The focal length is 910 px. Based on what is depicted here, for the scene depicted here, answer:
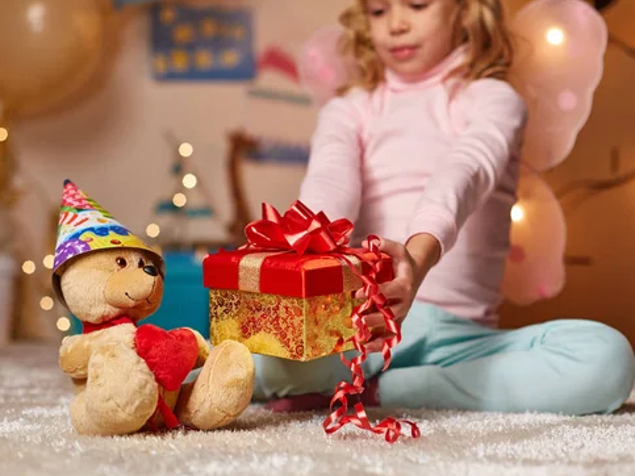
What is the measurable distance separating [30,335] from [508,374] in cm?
156

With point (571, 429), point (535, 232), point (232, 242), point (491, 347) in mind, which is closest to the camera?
point (571, 429)

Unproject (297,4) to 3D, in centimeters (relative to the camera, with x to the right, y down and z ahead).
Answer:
(-5, -63, 246)

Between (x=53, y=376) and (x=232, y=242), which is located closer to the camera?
(x=53, y=376)

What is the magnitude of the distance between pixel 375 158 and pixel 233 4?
1.21 m

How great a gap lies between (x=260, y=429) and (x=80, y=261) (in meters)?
0.26

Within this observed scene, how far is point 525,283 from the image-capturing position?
151 centimetres

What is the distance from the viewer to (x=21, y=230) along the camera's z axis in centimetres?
240

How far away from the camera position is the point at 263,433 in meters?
0.93

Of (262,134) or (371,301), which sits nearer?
(371,301)

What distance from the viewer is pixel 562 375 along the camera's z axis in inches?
43.2

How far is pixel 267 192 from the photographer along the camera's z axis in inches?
95.3

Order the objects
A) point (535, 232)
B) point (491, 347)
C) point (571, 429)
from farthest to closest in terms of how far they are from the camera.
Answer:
point (535, 232) > point (491, 347) > point (571, 429)

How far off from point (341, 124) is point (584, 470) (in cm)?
77

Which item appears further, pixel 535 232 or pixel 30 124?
pixel 30 124

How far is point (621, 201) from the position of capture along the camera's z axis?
1878mm

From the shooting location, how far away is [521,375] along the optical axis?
1.12m

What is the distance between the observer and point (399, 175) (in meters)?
1.33

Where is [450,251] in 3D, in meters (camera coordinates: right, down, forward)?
(0.19, 0.02, 1.30)

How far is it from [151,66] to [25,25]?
1.42ft

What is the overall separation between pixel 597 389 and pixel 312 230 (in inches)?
16.9

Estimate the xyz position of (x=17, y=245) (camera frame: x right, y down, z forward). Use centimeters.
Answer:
(-76, 2, 230)

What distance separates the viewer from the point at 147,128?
2437 mm
